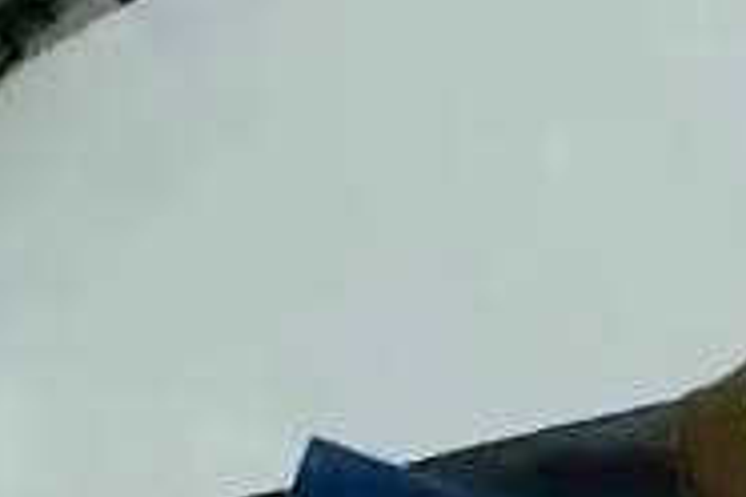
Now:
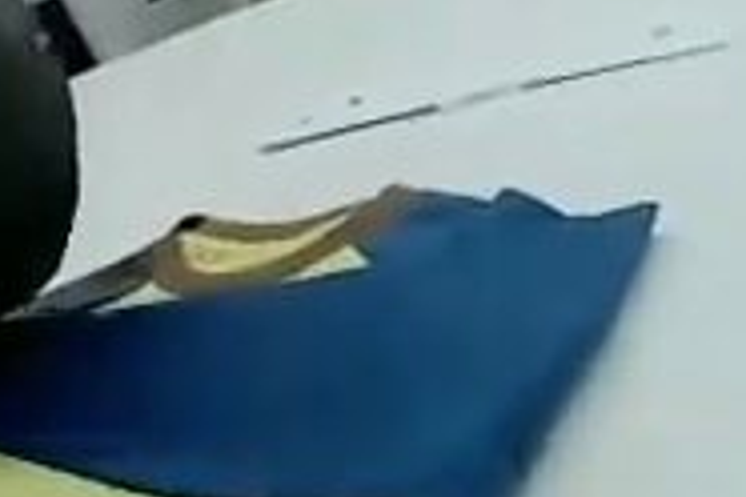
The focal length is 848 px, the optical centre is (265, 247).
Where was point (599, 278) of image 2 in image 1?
out of view
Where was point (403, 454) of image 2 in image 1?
out of view
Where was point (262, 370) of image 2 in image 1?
out of view
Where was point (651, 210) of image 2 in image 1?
out of view
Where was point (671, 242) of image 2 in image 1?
out of view
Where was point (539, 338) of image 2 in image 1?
out of view
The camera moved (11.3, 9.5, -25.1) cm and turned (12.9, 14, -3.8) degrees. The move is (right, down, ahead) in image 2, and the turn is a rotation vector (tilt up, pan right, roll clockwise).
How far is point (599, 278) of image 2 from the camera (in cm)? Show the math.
In image 1: out of view, so can't triangulate
Depth ≈ 24.6 cm
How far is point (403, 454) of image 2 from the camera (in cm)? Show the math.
In image 1: out of view, so can't triangulate
Depth ≈ 21.2 cm
